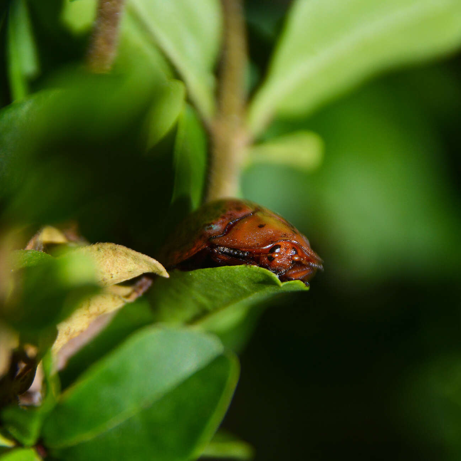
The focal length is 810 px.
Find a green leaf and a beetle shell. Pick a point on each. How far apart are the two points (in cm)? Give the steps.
Green leaf: at (71, 155), depth: about 5.1 cm
Beetle shell: at (241, 241), depth: about 5.8 cm
Difference in the image plane: about 1.2 cm
Depth difference = 5.8 - 5.1 = 0.7 cm
Straight-line distance = sqrt(difference in the image plane^2 + depth difference^2) = sqrt(1.2^2 + 0.7^2) = 1.4 cm
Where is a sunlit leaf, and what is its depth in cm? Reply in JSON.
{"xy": [214, 292], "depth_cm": 5.7}
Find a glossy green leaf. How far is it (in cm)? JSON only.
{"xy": [127, 383], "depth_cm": 5.5}
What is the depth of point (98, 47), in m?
0.060
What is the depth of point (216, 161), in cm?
7.0
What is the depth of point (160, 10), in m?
0.069
